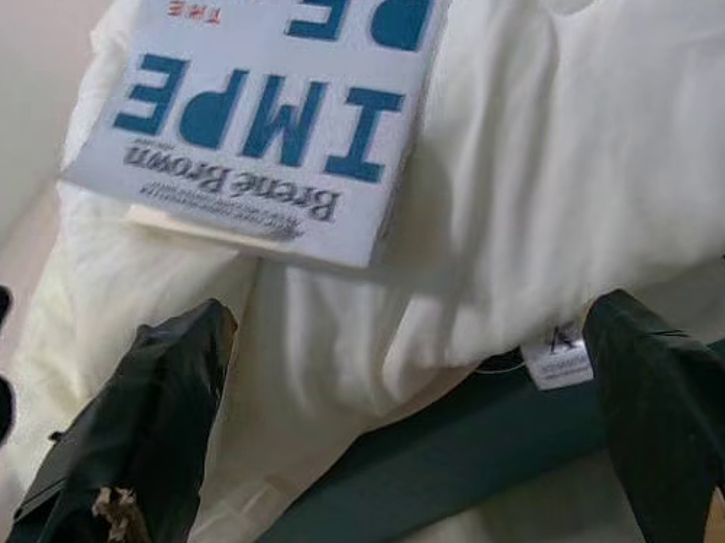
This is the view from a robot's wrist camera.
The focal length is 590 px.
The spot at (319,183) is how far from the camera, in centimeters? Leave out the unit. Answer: 20.8
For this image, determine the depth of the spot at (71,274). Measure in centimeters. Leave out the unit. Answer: 24.8
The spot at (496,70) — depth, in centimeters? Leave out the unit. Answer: 20.3
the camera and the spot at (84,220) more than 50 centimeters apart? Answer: nope
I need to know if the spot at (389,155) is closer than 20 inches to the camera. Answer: yep
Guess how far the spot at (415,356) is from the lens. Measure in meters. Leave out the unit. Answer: 0.249
